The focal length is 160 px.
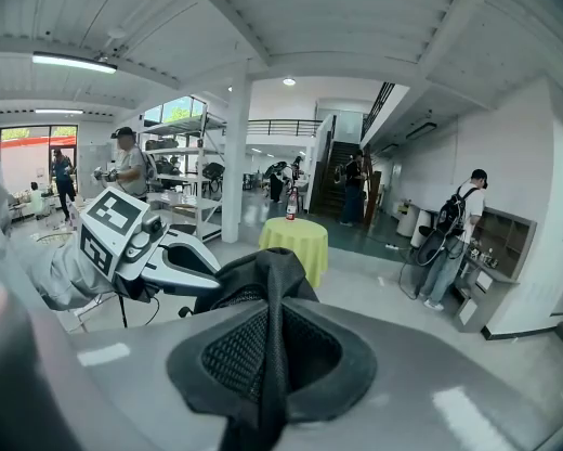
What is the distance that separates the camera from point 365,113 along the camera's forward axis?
5692 millimetres

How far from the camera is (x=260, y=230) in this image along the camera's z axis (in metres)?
2.571

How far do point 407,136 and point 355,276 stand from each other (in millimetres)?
3417

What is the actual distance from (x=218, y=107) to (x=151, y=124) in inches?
137.03

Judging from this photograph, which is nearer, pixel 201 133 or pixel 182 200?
pixel 201 133

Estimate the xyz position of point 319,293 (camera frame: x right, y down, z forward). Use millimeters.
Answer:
(434, 765, 1759)

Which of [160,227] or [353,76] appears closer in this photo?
[160,227]

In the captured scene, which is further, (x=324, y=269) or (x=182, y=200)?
(x=182, y=200)

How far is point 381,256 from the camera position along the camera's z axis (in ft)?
7.054

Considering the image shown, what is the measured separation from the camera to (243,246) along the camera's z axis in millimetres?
2575

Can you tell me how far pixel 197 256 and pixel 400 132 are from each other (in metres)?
5.226

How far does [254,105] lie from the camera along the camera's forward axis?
22.041 ft

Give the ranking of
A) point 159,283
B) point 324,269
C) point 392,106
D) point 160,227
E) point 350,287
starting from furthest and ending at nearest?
point 392,106, point 350,287, point 324,269, point 160,227, point 159,283

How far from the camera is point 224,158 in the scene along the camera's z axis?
2.251 meters

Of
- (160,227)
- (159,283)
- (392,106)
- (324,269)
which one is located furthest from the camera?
(392,106)

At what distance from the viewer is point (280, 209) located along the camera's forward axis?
403.1 cm

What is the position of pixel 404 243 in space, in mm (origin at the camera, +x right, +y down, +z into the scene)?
(2351, 361, 2724)

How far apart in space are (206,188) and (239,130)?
3524 mm

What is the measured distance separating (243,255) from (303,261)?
1.210 m

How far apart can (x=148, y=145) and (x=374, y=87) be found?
25.076 feet

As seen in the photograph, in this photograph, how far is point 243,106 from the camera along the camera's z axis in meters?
2.019

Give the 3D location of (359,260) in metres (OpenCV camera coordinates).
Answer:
(1.109, 0.503, 2.177)

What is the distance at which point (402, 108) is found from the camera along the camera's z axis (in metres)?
2.010
